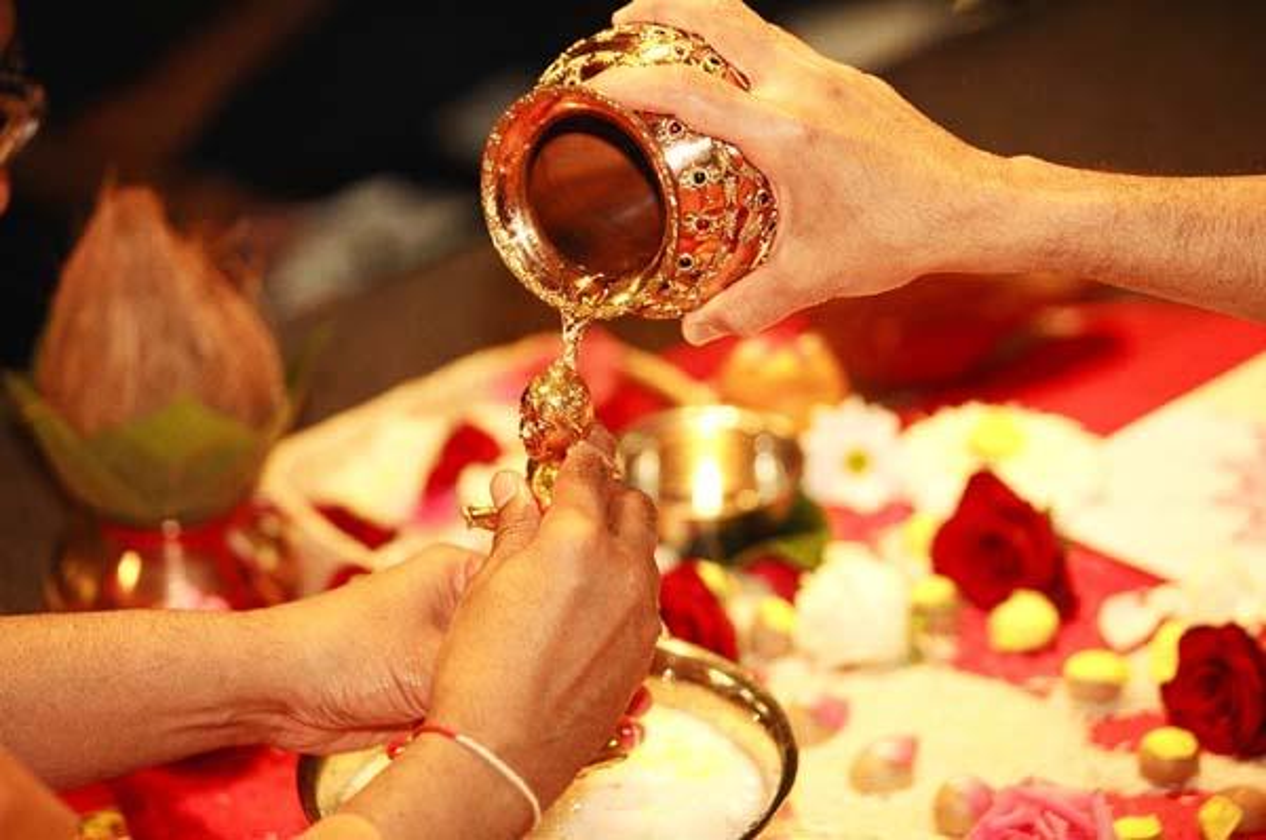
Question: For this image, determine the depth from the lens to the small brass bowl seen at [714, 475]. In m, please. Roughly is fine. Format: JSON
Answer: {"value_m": 1.4}

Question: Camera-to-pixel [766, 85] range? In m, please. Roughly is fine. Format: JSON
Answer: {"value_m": 1.2}

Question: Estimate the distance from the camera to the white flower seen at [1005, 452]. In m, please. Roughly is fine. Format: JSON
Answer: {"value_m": 1.4}

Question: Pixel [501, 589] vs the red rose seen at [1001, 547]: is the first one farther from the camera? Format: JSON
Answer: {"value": false}

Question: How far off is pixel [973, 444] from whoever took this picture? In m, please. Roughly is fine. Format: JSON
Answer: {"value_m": 1.5}

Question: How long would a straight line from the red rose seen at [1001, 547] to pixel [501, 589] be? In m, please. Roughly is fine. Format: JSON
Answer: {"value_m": 0.3}

